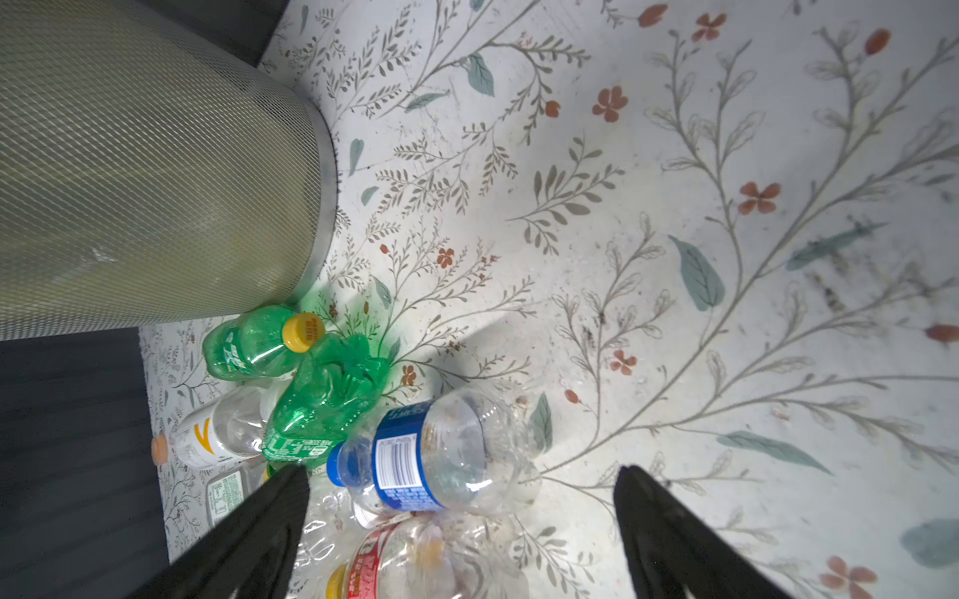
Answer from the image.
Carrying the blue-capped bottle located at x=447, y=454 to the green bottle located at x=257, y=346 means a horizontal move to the left in the frame.
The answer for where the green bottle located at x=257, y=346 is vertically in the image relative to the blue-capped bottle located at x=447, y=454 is up.
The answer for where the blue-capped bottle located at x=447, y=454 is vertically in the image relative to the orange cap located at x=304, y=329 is down.
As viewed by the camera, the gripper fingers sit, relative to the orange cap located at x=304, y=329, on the right.
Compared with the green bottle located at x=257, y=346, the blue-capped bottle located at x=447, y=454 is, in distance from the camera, closer.
